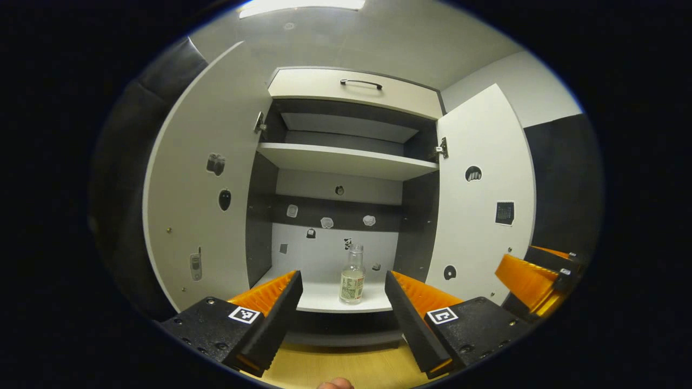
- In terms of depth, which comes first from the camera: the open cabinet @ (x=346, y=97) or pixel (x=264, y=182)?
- The open cabinet @ (x=346, y=97).
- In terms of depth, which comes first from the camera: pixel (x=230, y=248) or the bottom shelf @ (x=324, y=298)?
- Pixel (x=230, y=248).
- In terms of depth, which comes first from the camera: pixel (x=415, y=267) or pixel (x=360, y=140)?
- Pixel (x=415, y=267).
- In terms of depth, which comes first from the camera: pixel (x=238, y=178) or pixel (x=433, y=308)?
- Pixel (x=433, y=308).
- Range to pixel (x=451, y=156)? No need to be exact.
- About 35cm from the camera.
